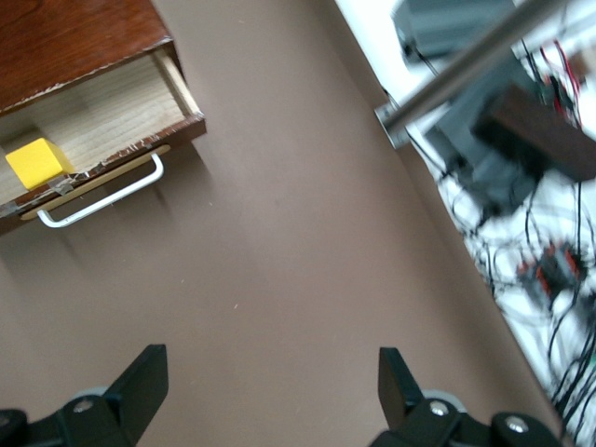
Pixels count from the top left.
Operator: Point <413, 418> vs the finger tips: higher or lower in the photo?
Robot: Point <413, 418> is lower in the photo.
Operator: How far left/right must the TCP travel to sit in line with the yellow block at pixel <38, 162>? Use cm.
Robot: 31.1cm to the left to line up with the yellow block at pixel <38, 162>.
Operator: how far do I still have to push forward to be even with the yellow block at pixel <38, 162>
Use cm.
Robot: Estimated 29.5cm.
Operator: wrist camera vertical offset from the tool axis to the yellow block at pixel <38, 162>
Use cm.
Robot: About 10.4cm up.
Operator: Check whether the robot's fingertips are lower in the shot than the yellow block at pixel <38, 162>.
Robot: Yes.
